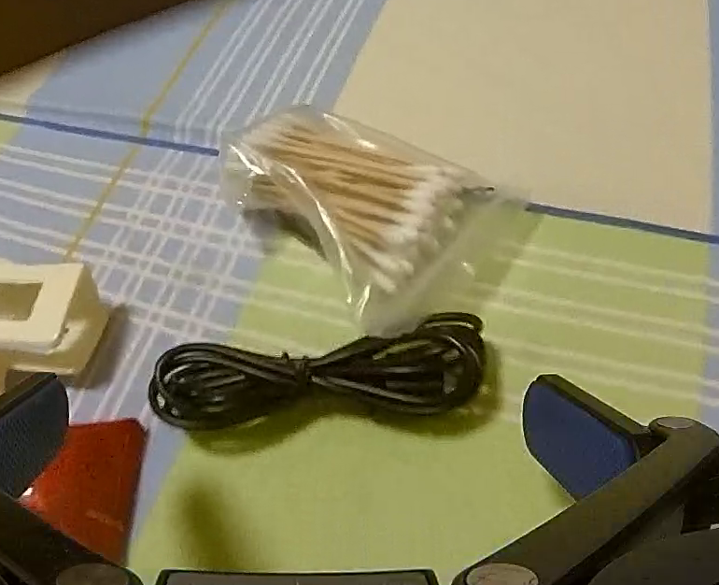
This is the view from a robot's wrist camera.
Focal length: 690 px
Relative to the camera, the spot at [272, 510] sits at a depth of 0.190 m.
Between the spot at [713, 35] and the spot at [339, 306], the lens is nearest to the spot at [339, 306].
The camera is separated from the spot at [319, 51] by 0.283 m.
